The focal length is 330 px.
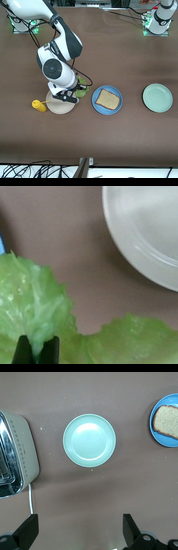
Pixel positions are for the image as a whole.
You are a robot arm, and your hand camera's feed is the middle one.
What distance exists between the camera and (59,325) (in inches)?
6.43

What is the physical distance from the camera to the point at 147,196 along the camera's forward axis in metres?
0.31

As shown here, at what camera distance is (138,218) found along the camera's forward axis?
31.6cm

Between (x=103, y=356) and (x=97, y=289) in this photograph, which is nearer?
(x=103, y=356)

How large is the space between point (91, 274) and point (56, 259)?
41 millimetres

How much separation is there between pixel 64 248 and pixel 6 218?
0.223 feet

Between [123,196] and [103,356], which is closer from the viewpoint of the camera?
[103,356]

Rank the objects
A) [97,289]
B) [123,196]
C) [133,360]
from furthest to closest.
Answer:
[97,289]
[123,196]
[133,360]

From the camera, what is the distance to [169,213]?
1.035 feet

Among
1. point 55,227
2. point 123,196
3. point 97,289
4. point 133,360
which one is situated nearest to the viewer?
point 133,360

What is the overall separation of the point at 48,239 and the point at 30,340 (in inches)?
7.93

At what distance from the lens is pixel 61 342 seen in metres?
0.17

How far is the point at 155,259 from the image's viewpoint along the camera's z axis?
0.33m

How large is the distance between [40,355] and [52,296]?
0.03 meters

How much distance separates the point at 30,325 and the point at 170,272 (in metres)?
0.21

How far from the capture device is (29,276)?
16.1 cm

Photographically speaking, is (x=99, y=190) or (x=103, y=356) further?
(x=99, y=190)

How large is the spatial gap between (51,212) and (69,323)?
182 millimetres

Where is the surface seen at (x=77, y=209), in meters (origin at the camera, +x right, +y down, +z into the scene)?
(-0.012, -0.065, 0.326)

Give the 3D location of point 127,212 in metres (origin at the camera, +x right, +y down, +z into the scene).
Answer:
(0.035, -0.059, 0.311)

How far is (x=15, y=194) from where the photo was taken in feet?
1.06

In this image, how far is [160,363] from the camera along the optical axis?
0.561 ft

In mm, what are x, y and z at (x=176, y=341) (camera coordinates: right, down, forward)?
(44, 33, 178)
